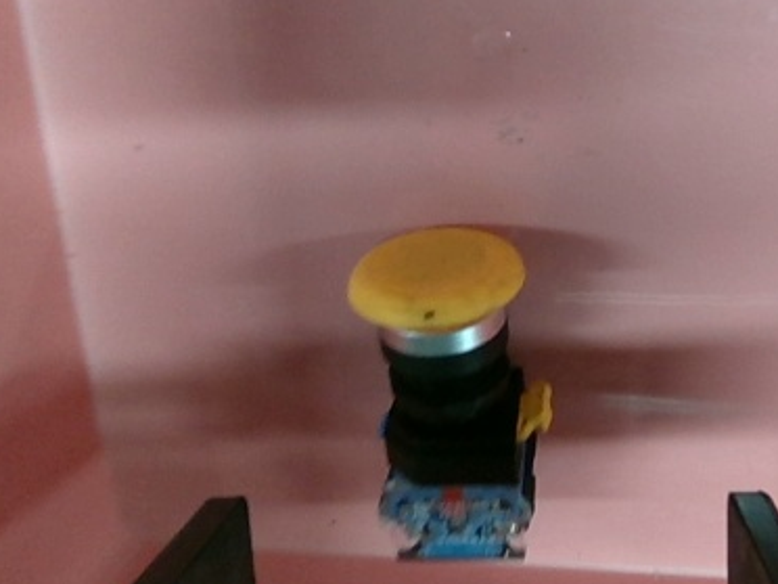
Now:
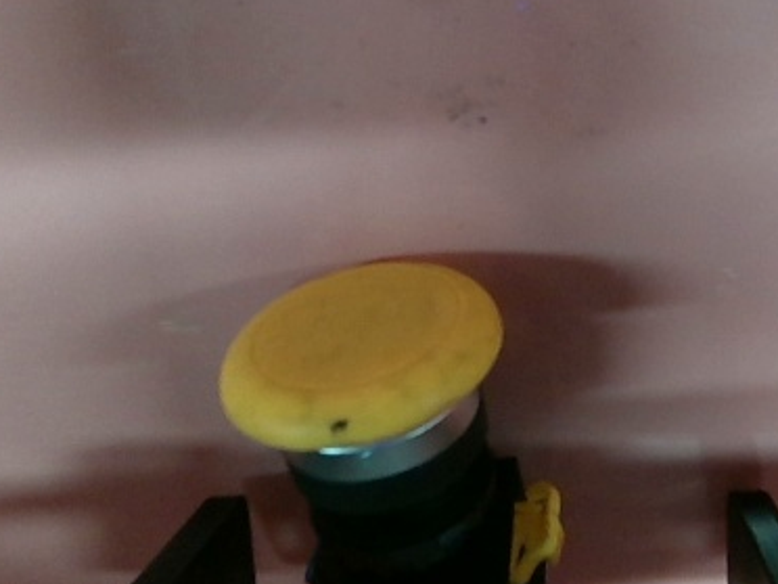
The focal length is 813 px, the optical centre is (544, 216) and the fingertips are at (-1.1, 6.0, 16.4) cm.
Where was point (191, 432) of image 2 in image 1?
[299, 337]
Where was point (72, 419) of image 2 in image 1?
[214, 324]
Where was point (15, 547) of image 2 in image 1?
[161, 415]
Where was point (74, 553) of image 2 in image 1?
[203, 421]
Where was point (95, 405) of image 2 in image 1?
[232, 314]
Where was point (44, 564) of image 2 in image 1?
[181, 427]
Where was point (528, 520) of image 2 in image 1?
[529, 403]
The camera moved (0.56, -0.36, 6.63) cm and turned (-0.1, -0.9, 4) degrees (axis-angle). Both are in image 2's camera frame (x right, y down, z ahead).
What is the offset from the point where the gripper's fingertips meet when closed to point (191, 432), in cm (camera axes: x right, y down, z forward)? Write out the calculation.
Same point in image 1: (299, 337)
Lens distortion: small
Corrected for the turn = (299, 337) rotated by (0.1, 0.9, -4) degrees = (322, 351)
Shift in x = 322 - 191 = 131 px
Pixels from centre = 322 - 544 = -222 px
Depth = (focal length · move right - pixels from centre · move ahead) / shift = (813 · 0.56 - (-222) · 6.63) / 131 = (455.28 - (-1471.86)) / 131 = 1927.14 / 131 = 14.7 cm
Right of the camera = (x - centre x) · depth / focal length = (191 - 544) · 14.7 / 813 = -6.4 cm
Down from the camera = (y - centre y) · depth / focal length = (432 - 216) · 14.7 / 813 = 3.9 cm
Offset = (right, down, depth) - fingertips = (-6.4, 3.9, 14.7) - (-1.1, 6.0, 16.4) = (-5.3, -2.1, -1.7) cm
Would the fingertips close on that exact spot? no
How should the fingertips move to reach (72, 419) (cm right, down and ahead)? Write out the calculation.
Same point in image 1: (214, 324)
Lens distortion: small
Corrected for the turn = (214, 324) rotated by (0.1, 0.9, -4) degrees = (237, 344)
Shift in x = 237 - 72 = 165 px
Pixels from centre = 237 - 544 = -307 px
Depth = (focal length · move right - pixels from centre · move ahead) / shift = (813 · 0.56 - (-307) · 6.63) / 165 = (455.28 - (-2035.41)) / 165 = 2490.69 / 165 = 15.1 cm
Right of the camera = (x - centre x) · depth / focal length = (72 - 544) · 15.1 / 813 = -8.8 cm
Down from the camera = (y - centre y) · depth / focal length = (419 - 216) · 15.1 / 813 = 3.8 cm
Offset = (right, down, depth) - fingertips = (-8.8, 3.8, 15.1) - (-1.1, 6.0, 16.4) = (-7.7, -2.2, -1.3) cm
Would the fingertips close on that exact spot? no
